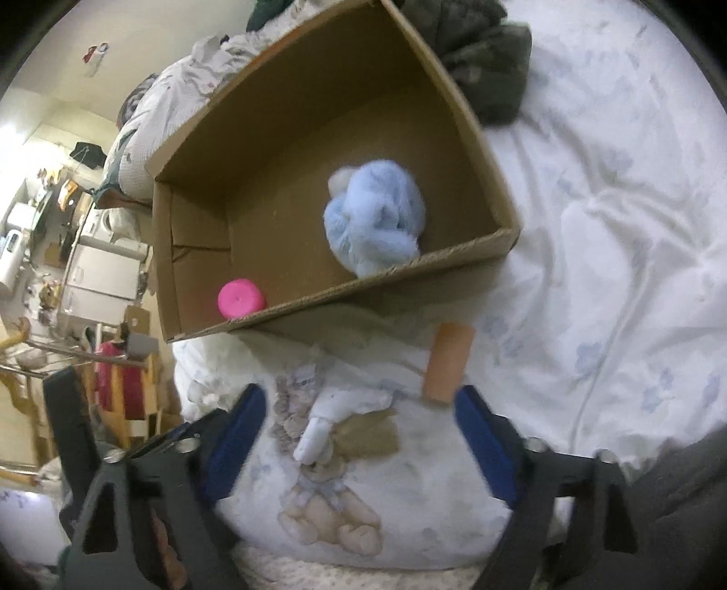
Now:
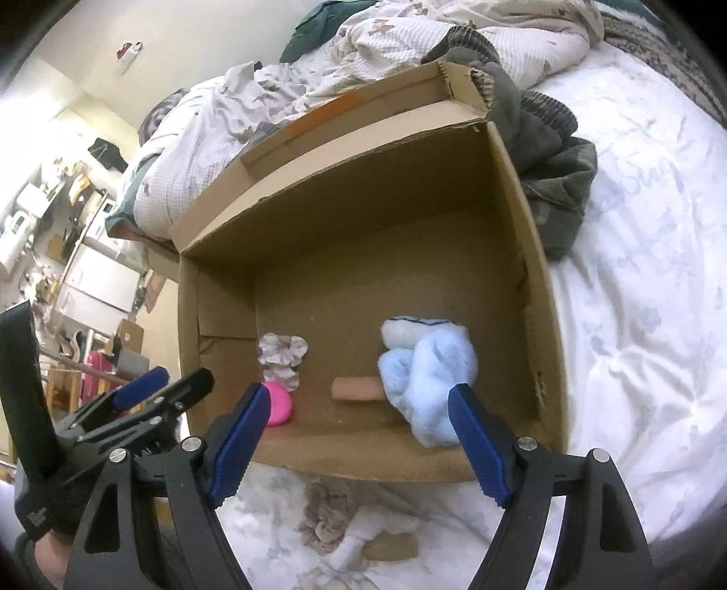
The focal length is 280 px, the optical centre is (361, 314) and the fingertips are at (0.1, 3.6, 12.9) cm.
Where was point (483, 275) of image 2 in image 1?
[424, 133]
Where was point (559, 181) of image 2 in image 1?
[483, 45]
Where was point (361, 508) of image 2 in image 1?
[326, 387]
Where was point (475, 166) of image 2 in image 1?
[389, 40]
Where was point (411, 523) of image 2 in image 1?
[382, 397]
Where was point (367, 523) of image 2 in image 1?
[333, 403]
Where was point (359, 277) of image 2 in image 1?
[312, 164]
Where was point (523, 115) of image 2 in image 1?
[445, 7]
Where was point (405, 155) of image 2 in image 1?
[321, 41]
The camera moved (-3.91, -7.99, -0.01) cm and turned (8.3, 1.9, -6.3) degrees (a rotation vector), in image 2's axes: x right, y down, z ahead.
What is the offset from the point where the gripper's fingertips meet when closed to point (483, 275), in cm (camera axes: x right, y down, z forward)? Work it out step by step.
Match in image 1: (424, 133)
Lens distortion: too large to triangulate
Estimated depth ≈ 20.8 cm
Right of the camera ≈ 9.8 cm
Down from the camera ≈ -3.1 cm
Offset = (right, down, depth) - fingertips = (9.8, -3.1, 20.8) - (0.1, 3.6, 12.9) = (9.7, -6.7, 7.9) cm
Between the fingers? no
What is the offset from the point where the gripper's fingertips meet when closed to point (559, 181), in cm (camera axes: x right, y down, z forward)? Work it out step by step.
Match in image 1: (483, 45)
Lens distortion: too large to triangulate
Estimated depth ≈ 16.0 cm
Right of the camera ≈ 15.5 cm
Down from the camera ≈ -10.5 cm
Offset = (right, down, depth) - fingertips = (15.5, -10.5, 16.0) - (0.1, 3.6, 12.9) = (15.4, -14.1, 3.1) cm
Between the fingers? no
